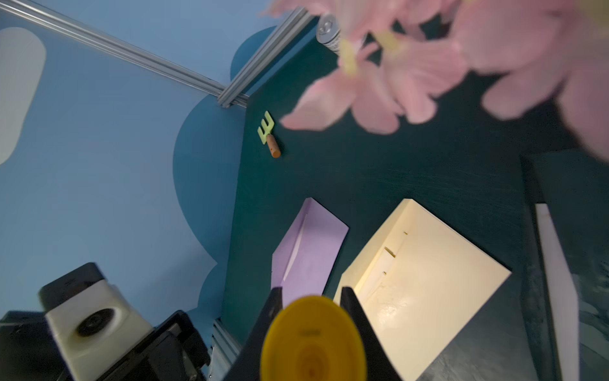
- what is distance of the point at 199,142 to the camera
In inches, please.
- Relative to the camera, the point at 199,142 sits at a depth of 27.6 in.
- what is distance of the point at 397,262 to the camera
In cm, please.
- The distance from the camera to the point at 397,262 is 28.5 cm.
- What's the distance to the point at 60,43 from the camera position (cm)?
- Looking through the camera, the point at 60,43 is about 50.8 cm away.
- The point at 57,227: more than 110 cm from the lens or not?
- No.
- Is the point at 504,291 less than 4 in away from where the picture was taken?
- No.
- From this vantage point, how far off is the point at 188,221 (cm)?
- The camera sees the point at 188,221 at a depth of 66.9 cm.
